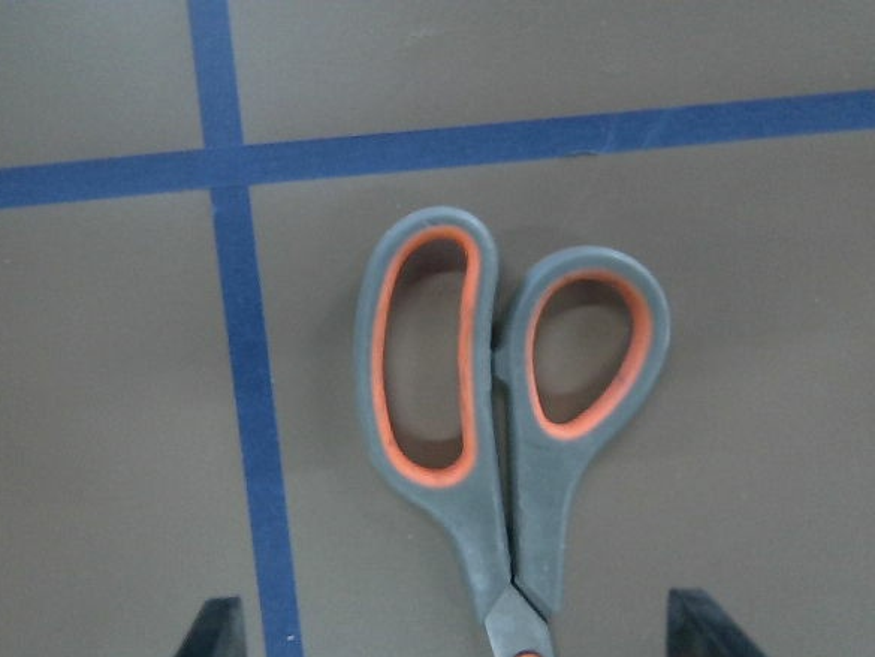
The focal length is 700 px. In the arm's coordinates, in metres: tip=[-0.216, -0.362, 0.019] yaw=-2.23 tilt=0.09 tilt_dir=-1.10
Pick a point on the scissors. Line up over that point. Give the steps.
Scissors: at (513, 590)
Where the gripper would land: (440, 573)
Offset right in the image ~ 0.018 m
Offset up in the image ~ -0.004 m
Image right, in the arm's axes = (cos(yaw), sin(yaw)) = (cos(-2.23), sin(-2.23)) = (-0.612, -0.790)
Image up, in the arm's axes = (-sin(yaw), cos(yaw)) = (0.790, -0.612)
Move = offset right * image right + offset up * image up = 0.018 * (-0.612, -0.790) + (-0.004) * (0.790, -0.612) = (-0.014, -0.012) m
Goal = tip + move = (-0.216, -0.362) + (-0.014, -0.012) = (-0.230, -0.374) m
Length of the move = sqrt((-0.014)**2 + (-0.012)**2) = 0.018 m
Lined up before moving (within 0.02 m)? 0.018 < 0.02, so yes
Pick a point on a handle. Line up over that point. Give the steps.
Handle: at (458, 493)
Where the gripper would land: (440, 573)
Offset right in the image ~ 0.004 m
Offset up in the image ~ 0.023 m
Image right, in the arm's axes = (cos(yaw), sin(yaw)) = (cos(-2.23), sin(-2.23)) = (-0.612, -0.790)
Image up, in the arm's axes = (-sin(yaw), cos(yaw)) = (0.790, -0.612)
Move = offset right * image right + offset up * image up = 0.004 * (-0.612, -0.790) + 0.023 * (0.790, -0.612) = (0.016, -0.017) m
Goal = tip + move = (-0.216, -0.362) + (0.016, -0.017) = (-0.200, -0.379) m
Length of the move = sqrt(0.016**2 + (-0.017)**2) = 0.023 m
Lined up before moving (within 0.02 m)? 0.023 >= 0.02, so no
